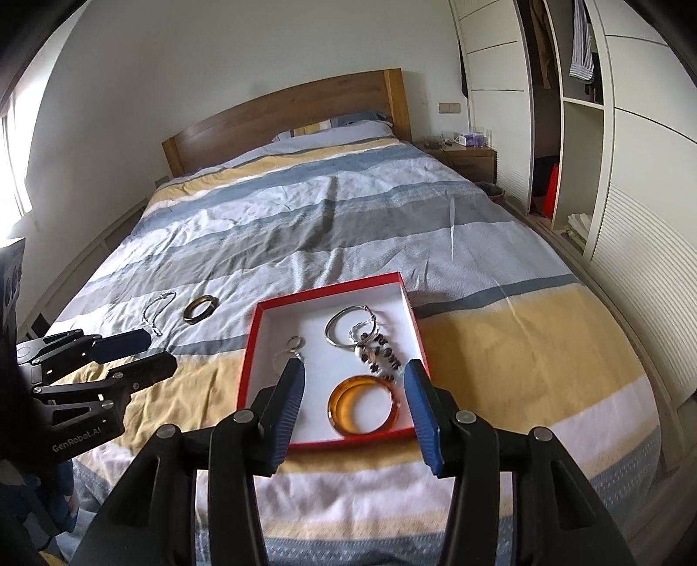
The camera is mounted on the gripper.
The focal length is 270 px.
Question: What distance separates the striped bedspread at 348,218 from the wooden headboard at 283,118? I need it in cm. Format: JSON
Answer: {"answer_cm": 147.3}

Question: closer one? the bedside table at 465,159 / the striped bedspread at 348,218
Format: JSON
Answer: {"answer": "striped bedspread"}

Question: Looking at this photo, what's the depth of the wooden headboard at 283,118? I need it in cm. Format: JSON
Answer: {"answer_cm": 150.0}

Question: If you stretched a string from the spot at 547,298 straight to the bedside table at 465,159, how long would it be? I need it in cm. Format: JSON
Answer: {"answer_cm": 148.2}

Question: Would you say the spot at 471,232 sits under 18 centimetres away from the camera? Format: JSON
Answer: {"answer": false}

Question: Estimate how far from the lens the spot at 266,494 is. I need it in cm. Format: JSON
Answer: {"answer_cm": 19.6}

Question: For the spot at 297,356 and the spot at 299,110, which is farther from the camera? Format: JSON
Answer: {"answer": "spot at 299,110"}

